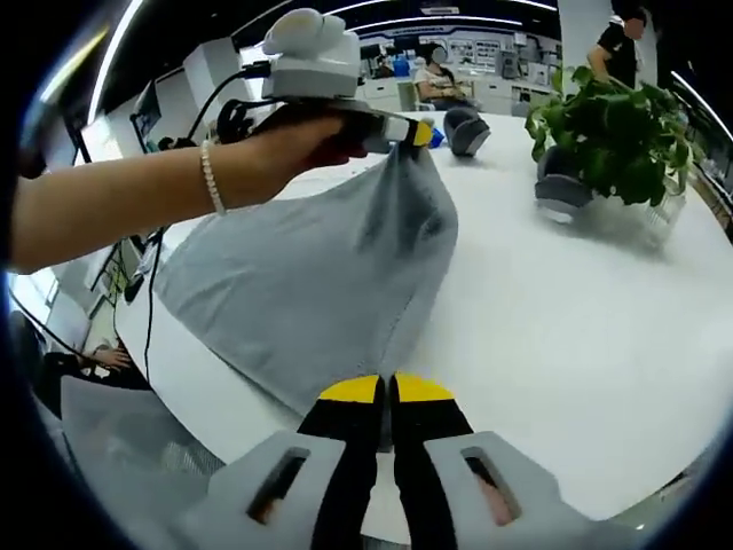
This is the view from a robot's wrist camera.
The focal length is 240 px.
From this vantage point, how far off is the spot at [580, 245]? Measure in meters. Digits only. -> 0.288
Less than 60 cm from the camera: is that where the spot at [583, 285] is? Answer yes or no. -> Yes
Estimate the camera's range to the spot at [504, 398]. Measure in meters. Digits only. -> 0.189
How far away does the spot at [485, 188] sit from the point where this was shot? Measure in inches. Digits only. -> 16.4
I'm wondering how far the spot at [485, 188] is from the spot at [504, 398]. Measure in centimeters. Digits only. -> 36.9
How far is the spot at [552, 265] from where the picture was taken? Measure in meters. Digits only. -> 0.277
